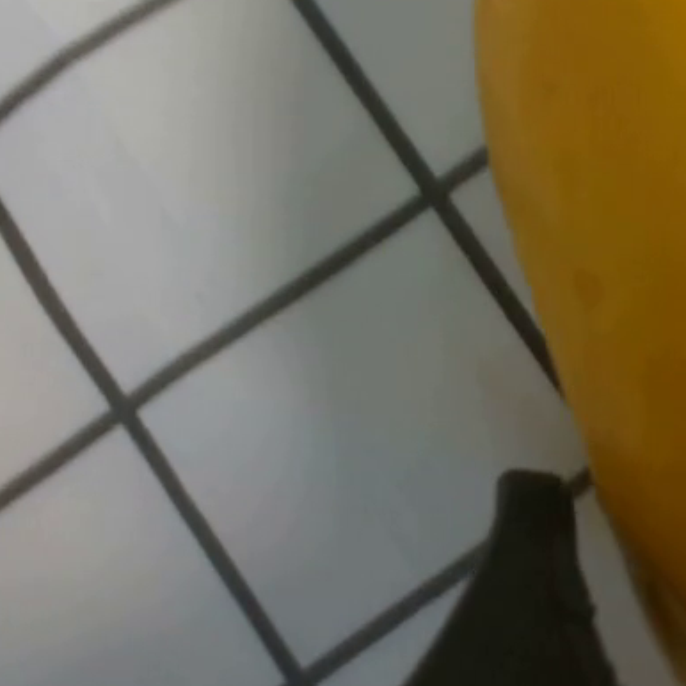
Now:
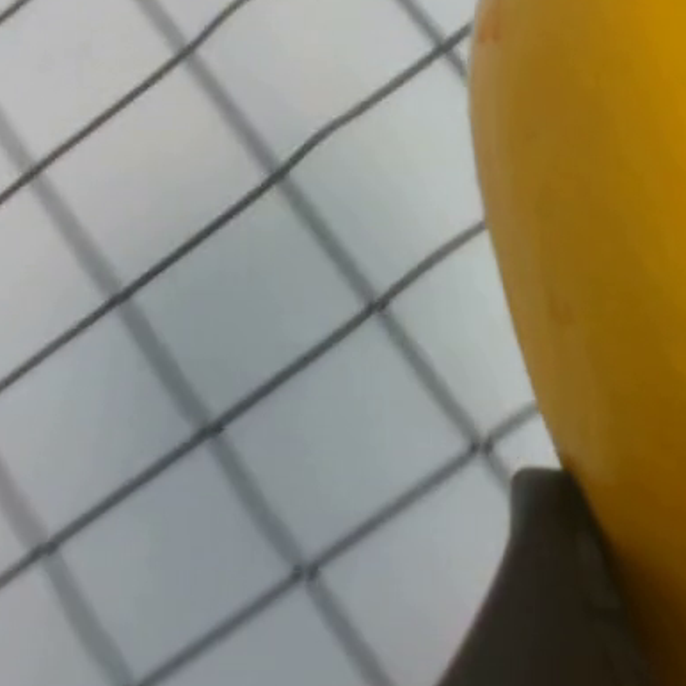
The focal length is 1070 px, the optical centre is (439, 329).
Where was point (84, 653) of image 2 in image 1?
out of view
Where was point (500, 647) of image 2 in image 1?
on the gripper
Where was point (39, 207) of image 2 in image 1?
out of view
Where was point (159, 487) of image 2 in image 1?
out of view
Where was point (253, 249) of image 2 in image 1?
out of view
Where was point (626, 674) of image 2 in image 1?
on the gripper
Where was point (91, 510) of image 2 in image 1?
out of view
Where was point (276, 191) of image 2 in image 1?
out of view
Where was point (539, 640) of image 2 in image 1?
on the gripper
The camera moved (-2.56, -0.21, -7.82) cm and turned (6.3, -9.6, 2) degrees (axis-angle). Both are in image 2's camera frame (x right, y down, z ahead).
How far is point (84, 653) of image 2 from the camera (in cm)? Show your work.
In image 1: out of view, so can't triangulate
Depth by eye ≈ 24.4 cm
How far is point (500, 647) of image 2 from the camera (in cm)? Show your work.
In image 1: it moves with the camera, so can't triangulate
Depth by eye ≈ 7.9 cm
